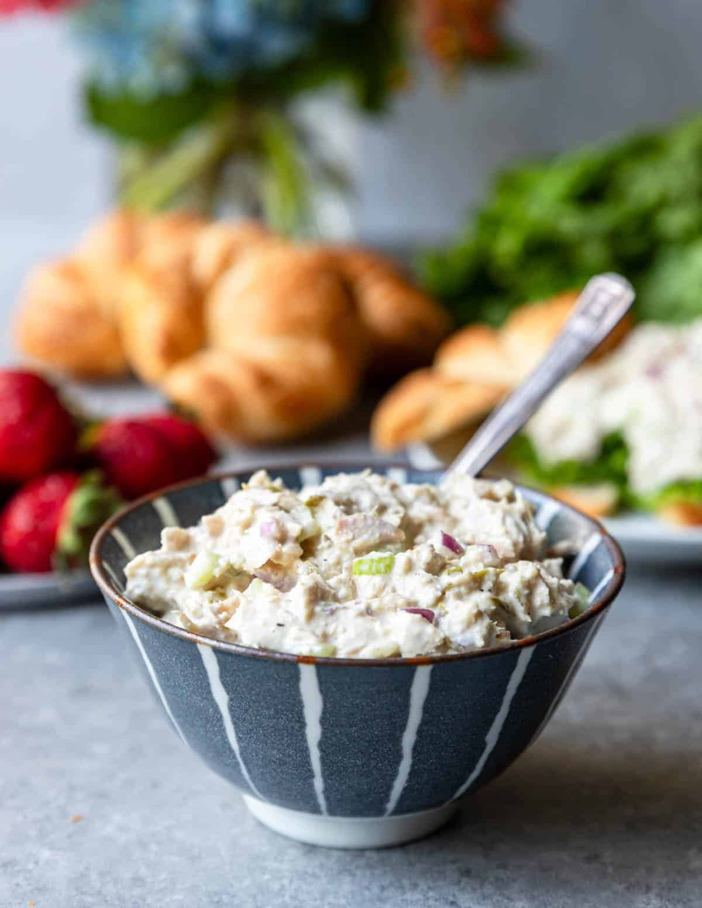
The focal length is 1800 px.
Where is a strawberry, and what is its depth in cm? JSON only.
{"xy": [149, 452], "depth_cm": 56.5}
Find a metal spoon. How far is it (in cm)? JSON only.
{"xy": [550, 369], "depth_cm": 49.7}
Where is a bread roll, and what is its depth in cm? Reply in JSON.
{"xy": [474, 374], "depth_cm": 67.8}
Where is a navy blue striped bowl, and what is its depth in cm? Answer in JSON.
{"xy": [353, 709], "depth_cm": 39.3}
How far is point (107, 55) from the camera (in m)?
0.838
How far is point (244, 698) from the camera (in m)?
0.396
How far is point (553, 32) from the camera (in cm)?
94.8
